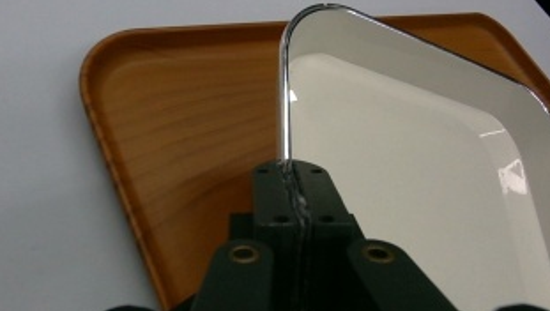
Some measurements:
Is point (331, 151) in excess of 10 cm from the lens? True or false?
true

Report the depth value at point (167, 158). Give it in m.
Roughly 0.164 m from the viewpoint.

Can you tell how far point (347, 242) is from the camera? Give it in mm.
Roughly 79 mm from the viewpoint.

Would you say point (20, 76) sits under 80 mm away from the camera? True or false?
false

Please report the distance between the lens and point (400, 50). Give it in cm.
I'd say 18.4 cm.

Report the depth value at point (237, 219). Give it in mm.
Around 91 mm.

